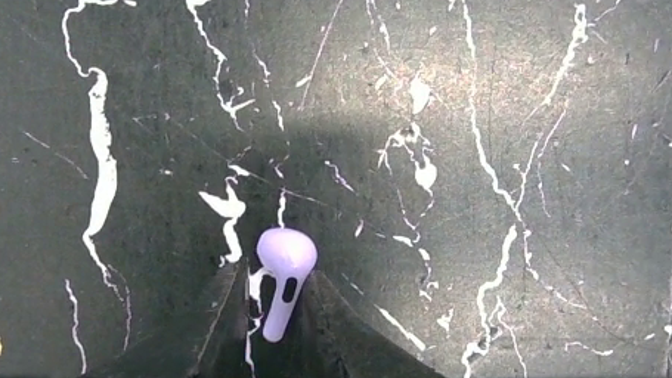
[request] Fingertips to the lavender earbud: how far in millimeters?
[reply] roughly 10mm
